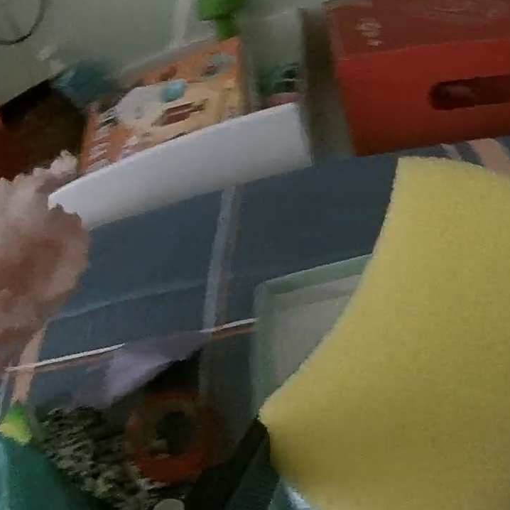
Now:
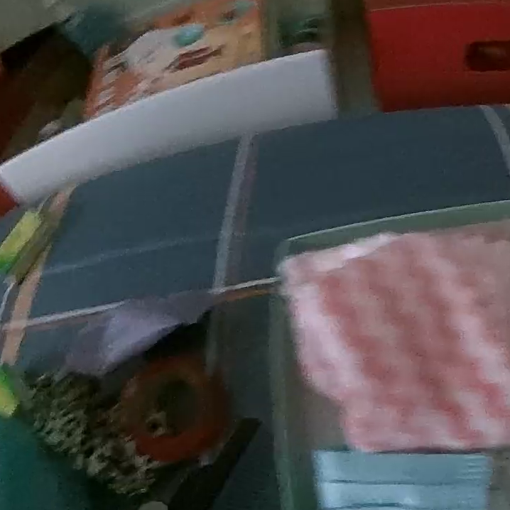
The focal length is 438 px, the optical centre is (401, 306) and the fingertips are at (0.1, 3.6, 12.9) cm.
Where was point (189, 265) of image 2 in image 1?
[181, 309]
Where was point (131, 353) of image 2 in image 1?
[132, 388]
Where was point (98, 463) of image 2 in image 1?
[104, 485]
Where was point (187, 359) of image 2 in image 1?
[183, 392]
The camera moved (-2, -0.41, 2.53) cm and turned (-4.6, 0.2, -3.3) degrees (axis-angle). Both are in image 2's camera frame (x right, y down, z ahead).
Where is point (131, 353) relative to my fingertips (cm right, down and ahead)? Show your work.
Same point in image 1: (132, 388)
Lens distortion: too large to triangulate
Estimated depth ~ 20.3 cm
Right of the camera ~ -14.6 cm
Down from the camera ~ 2.5 cm
Offset = (right, down, depth) - fingertips = (-14.6, 2.5, 20.3) - (0.1, 3.6, 12.9) = (-14.7, -1.1, 7.4) cm
Would the fingertips close on that exact spot? no
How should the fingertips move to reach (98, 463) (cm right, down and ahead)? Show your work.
Same point in image 1: (104, 485)
Lens distortion: too large to triangulate
Estimated depth ~ 17.5 cm
Right of the camera ~ -15.6 cm
Down from the camera ~ 8.1 cm
Offset = (right, down, depth) - fingertips = (-15.6, 8.1, 17.5) - (0.1, 3.6, 12.9) = (-15.7, 4.5, 4.6) cm
Would the fingertips close on that exact spot? no
